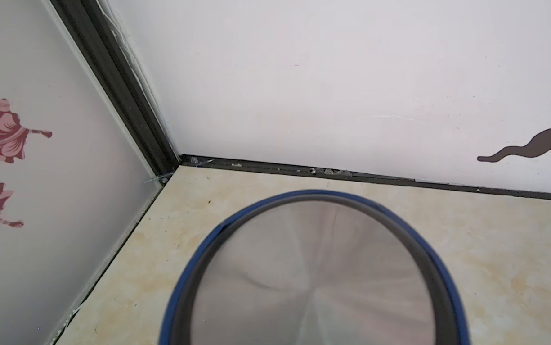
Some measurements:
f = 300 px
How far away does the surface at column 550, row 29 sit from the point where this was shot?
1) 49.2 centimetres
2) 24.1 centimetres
2
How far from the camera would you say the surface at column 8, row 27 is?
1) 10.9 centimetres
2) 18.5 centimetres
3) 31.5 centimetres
3
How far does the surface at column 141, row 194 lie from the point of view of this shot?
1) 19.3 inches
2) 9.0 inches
1
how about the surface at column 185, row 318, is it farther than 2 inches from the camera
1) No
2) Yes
2
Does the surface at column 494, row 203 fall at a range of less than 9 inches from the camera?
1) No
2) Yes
1
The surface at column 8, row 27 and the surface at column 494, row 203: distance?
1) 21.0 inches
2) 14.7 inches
1
